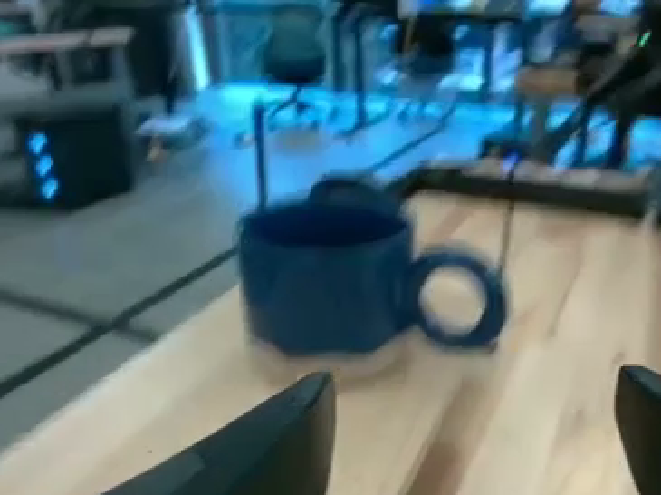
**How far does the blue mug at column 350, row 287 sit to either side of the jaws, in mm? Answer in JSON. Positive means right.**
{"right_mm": -48}

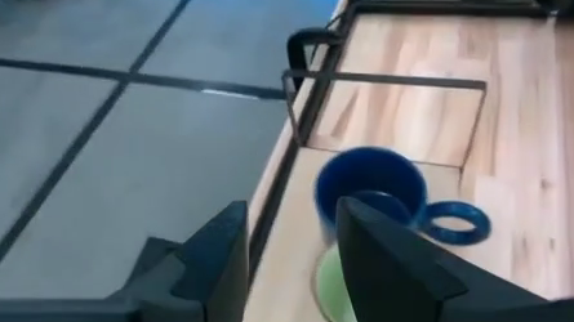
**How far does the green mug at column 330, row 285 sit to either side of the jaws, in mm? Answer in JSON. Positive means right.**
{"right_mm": 54}

